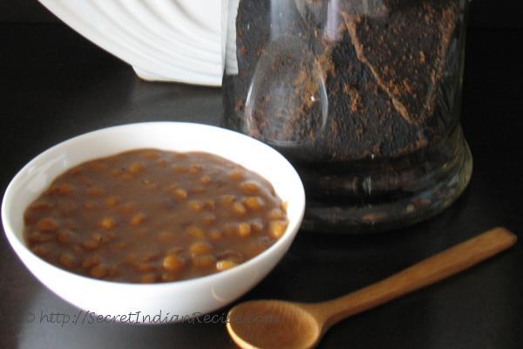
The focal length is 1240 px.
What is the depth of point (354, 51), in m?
0.50
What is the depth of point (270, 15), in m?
0.51
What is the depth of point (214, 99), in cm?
66.4
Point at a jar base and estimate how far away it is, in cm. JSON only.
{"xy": [388, 190], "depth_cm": 53.5}
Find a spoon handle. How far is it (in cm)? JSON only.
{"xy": [417, 275], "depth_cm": 50.6}
